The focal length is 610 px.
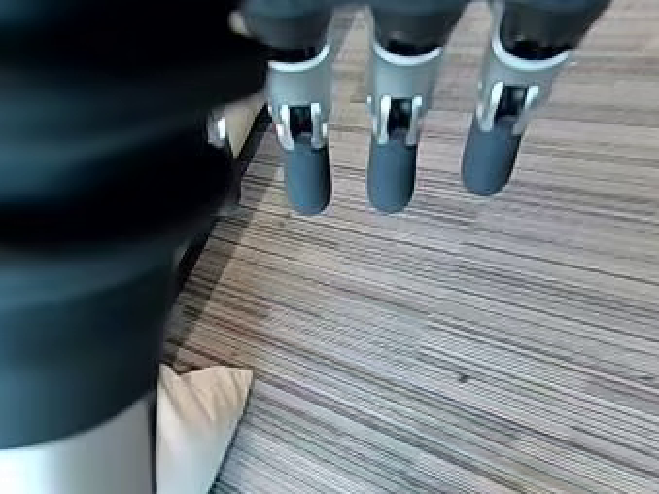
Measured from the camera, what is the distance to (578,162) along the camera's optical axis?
72.3cm

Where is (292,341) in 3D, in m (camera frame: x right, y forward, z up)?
(-0.045, 0.759, -0.118)

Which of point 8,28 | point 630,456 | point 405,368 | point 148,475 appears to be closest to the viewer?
point 8,28

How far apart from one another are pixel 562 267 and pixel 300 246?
32.0cm

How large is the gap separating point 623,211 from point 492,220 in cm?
12.8

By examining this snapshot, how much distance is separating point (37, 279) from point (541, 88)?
132mm

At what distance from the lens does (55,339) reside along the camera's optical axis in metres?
0.050

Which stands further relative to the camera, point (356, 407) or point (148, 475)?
point (356, 407)

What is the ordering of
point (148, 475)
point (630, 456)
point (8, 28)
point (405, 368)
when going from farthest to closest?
point (405, 368)
point (630, 456)
point (148, 475)
point (8, 28)

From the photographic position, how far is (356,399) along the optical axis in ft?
2.273

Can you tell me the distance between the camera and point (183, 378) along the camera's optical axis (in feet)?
2.489

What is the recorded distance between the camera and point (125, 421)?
58mm

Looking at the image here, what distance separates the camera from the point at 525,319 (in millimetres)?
663

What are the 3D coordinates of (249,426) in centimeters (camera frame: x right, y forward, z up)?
(-9.7, 72.8, -22.0)

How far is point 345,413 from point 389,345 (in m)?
0.094

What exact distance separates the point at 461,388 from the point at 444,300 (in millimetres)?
104

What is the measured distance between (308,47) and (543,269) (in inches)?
23.92

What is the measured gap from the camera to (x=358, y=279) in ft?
2.510

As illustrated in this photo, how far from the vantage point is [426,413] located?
65.6 cm

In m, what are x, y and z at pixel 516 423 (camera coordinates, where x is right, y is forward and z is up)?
(0.187, 0.617, -0.177)

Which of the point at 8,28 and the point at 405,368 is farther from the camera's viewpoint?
the point at 405,368

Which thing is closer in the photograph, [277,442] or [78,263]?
[78,263]

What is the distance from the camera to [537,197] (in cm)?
72.3
